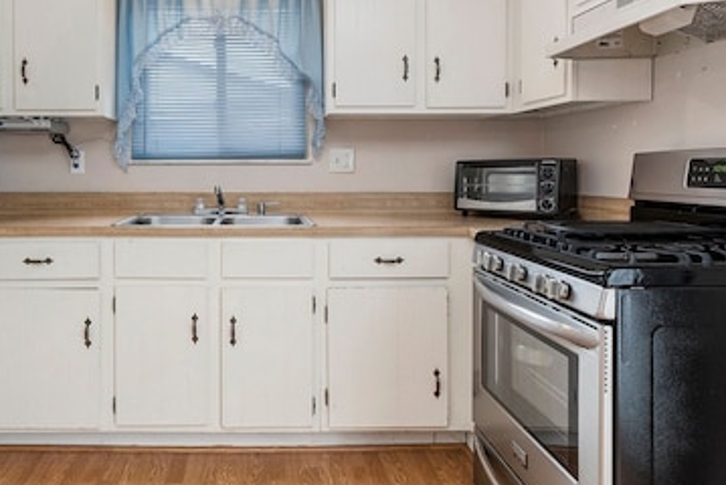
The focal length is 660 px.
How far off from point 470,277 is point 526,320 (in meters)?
0.76

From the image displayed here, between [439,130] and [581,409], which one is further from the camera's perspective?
[439,130]

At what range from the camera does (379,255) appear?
2.55 m

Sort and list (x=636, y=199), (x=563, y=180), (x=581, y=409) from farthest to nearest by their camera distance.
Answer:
(x=563, y=180), (x=636, y=199), (x=581, y=409)

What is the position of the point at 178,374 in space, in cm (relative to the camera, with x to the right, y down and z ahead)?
(-70, 50, 249)

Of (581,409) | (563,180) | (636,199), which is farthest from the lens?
(563,180)

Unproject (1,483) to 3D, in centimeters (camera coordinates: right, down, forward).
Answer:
(-127, 85, 226)

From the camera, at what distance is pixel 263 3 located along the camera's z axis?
2962 millimetres

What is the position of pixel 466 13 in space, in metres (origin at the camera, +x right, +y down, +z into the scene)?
(0.44, -1.00, 2.85)

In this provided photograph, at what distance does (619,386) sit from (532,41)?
1.64 metres

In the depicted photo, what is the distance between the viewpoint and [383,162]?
3173mm

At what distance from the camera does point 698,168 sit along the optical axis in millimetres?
1985

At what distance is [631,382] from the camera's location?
1498 mm

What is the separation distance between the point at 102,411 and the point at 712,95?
234cm

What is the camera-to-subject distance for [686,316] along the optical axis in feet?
4.91

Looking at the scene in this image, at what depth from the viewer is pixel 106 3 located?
269 cm

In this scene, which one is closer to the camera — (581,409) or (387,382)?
(581,409)

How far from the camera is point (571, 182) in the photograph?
276cm

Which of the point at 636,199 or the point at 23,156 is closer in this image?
the point at 636,199

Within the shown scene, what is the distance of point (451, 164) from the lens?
3.22 metres

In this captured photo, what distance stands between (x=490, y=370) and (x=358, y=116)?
129 cm

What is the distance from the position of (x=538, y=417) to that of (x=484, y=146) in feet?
5.41

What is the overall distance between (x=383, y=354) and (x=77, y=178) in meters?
1.63
